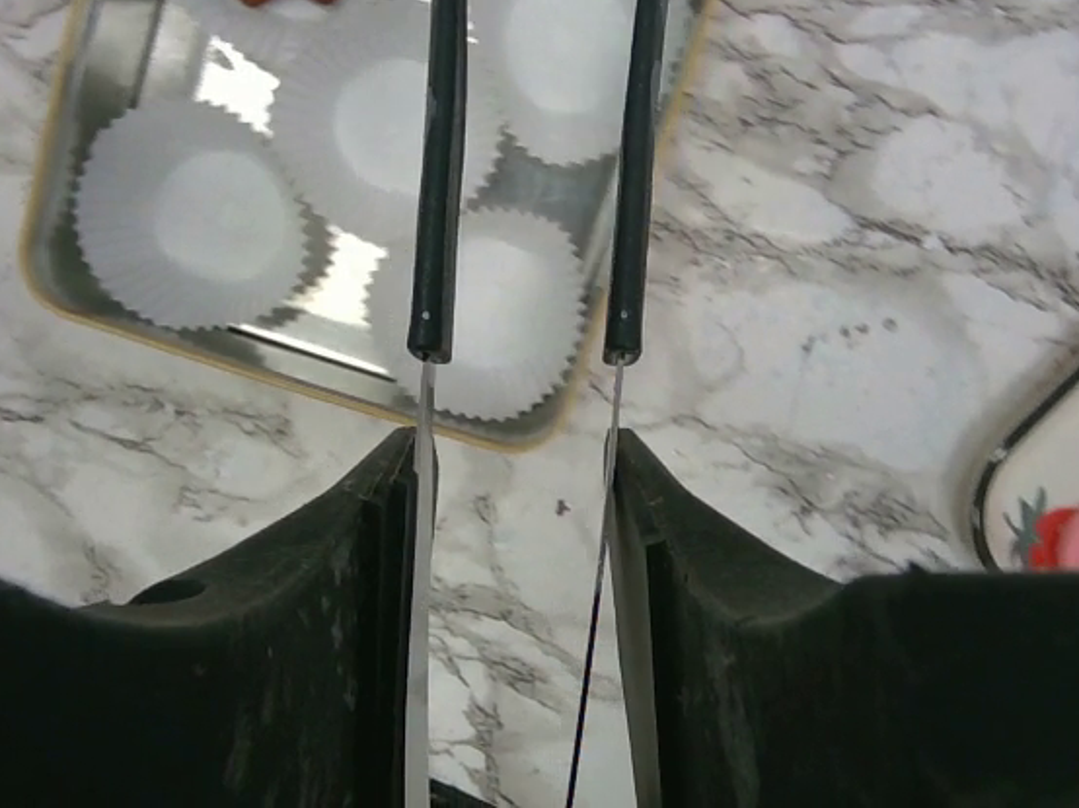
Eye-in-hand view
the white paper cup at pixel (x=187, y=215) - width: 0.076 meters
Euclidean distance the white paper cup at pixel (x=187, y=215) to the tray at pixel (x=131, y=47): 0.060 meters
